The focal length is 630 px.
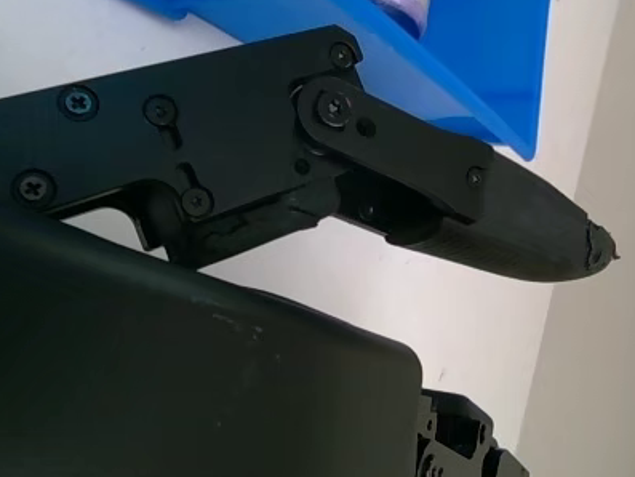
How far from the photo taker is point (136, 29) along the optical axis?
0.640 ft

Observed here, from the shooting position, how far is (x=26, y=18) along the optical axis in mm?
170

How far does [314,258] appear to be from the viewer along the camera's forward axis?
265 millimetres

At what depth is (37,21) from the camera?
172mm

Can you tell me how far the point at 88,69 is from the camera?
0.185 m

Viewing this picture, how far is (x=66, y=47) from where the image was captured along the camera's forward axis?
179 mm

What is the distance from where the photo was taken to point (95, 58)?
186 mm

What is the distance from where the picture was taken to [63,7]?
17.7 cm
